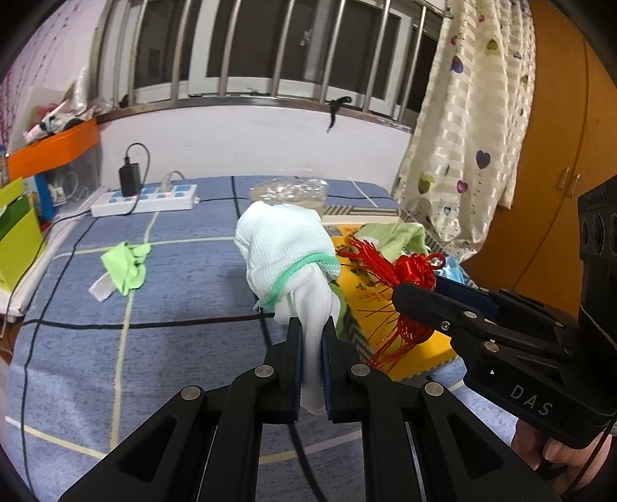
Of the pair pixel (x=462, y=177) and pixel (x=307, y=73), the one farther out is pixel (x=462, y=177).
Comparing how far pixel (x=189, y=75) and pixel (x=193, y=367) are from the camera, the farther is pixel (x=189, y=75).
Relative to the camera, pixel (x=491, y=178) sits at a depth of 56.5cm.
The camera's distance to pixel (x=146, y=386) comes out to 16.8cm.
The estimated depth of pixel (x=329, y=315) from the camera is 11.5cm.
In the real scene, pixel (x=146, y=386) and pixel (x=193, y=367) are separated by 5.7cm, point to point.
